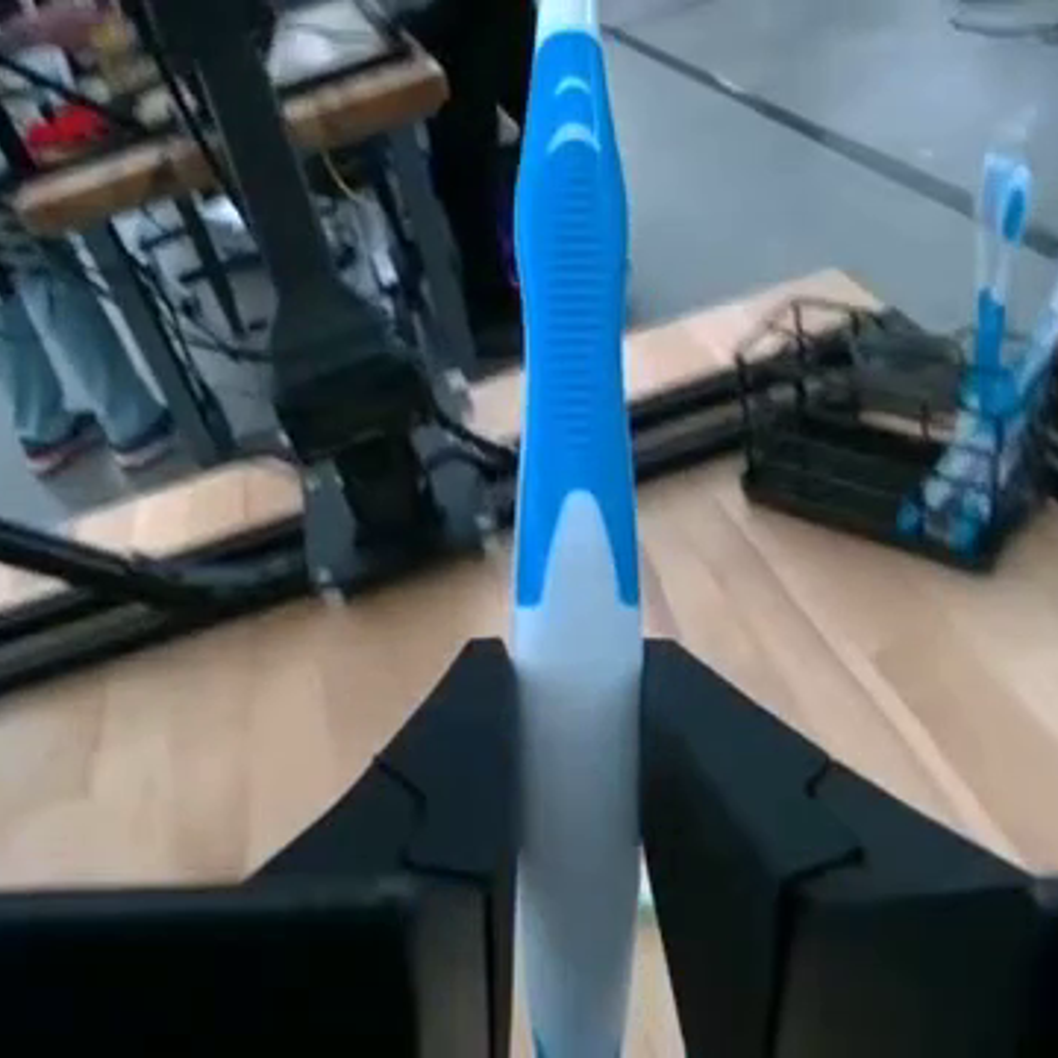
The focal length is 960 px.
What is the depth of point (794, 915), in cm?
6.1
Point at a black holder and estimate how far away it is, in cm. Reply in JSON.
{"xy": [853, 392], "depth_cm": 57.5}
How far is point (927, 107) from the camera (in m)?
3.127
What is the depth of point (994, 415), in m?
0.475
